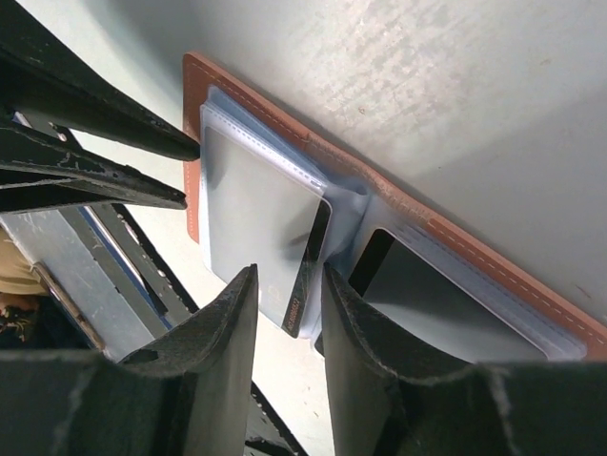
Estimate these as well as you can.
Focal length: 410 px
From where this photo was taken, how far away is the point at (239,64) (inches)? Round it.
5 in
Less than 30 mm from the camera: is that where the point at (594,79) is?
nope
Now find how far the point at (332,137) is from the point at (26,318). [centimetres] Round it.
92 cm
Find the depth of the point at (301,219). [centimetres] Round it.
14 cm
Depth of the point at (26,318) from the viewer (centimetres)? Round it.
81 cm
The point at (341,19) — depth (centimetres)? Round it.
10 cm
